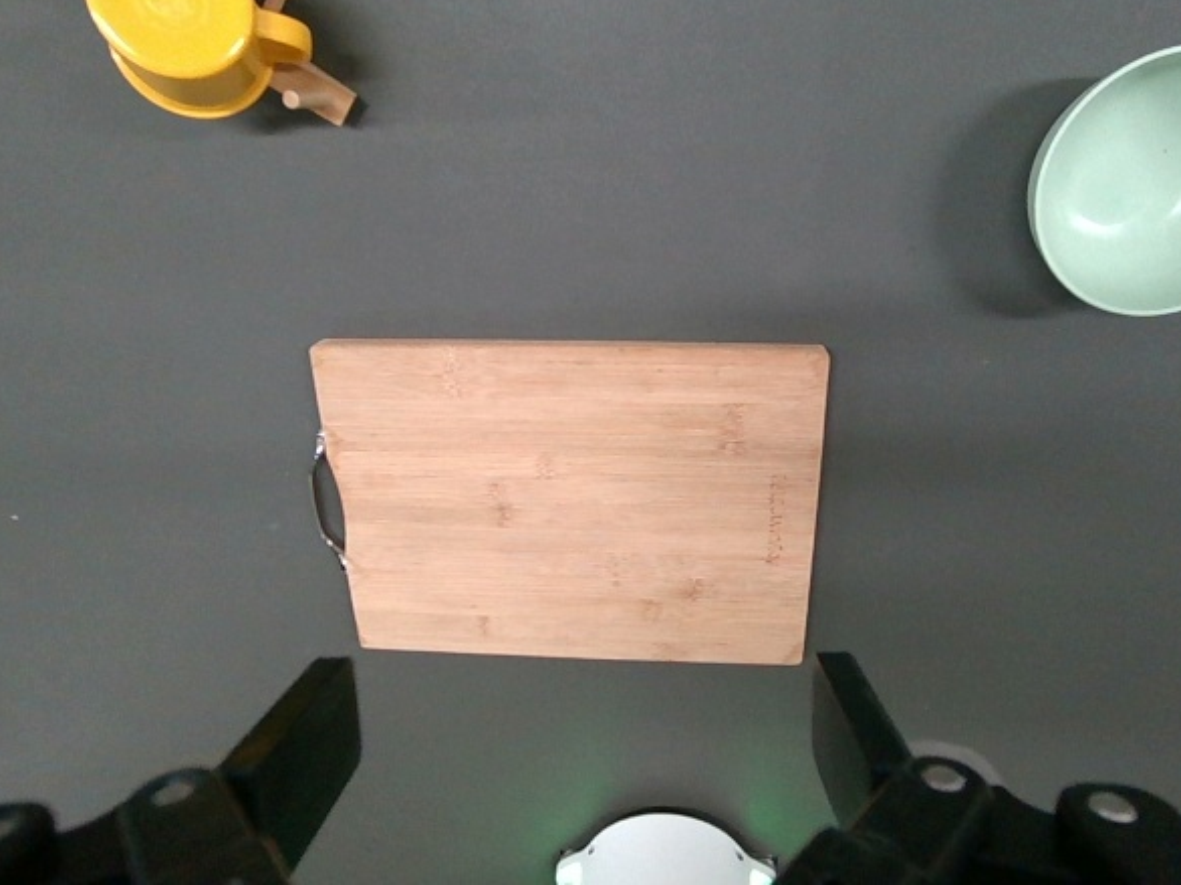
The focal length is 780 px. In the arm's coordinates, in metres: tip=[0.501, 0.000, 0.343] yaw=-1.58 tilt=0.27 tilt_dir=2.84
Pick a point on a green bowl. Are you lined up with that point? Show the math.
Green bowl: pixel (1161, 180)
Spot straight below the gripper: (662, 321)
Offset right in the image ~ 0.281 m
Offset up in the image ~ 0.084 m
Image right, in the arm's axes = (cos(yaw), sin(yaw)) = (cos(-1.58), sin(-1.58)) = (-0.009, -1.000)
Image up, in the arm's axes = (-sin(yaw), cos(yaw)) = (1.000, -0.009)
Move = offset right * image right + offset up * image up = 0.281 * (-0.009, -1.000) + 0.084 * (1.000, -0.009) = (0.081, -0.282) m
New position = tip + move = (0.501, 0.000) + (0.081, -0.282) = (0.582, -0.282) m
Length of the move = sqrt(0.081**2 + (-0.282)**2) = 0.293 m
Lined up (within 0.02 m)? 0.293 >= 0.02, so no
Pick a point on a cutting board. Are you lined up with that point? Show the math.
Cutting board: pixel (571, 498)
Spot straight below the gripper: (662, 321)
Offset right in the image ~ -0.061 m
Offset up in the image ~ -0.120 m
Image right, in the arm's axes = (cos(yaw), sin(yaw)) = (cos(-1.58), sin(-1.58)) = (-0.009, -1.000)
Image up, in the arm's axes = (-sin(yaw), cos(yaw)) = (1.000, -0.009)
Move = offset right * image right + offset up * image up = -0.061 * (-0.009, -1.000) + (-0.120) * (1.000, -0.009) = (-0.119, 0.062) m
New position = tip + move = (0.501, 0.000) + (-0.119, 0.062) = (0.382, 0.062) m
Length of the move = sqrt((-0.119)**2 + 0.062**2) = 0.134 m
Lined up (within 0.02 m)? 0.134 >= 0.02, so no
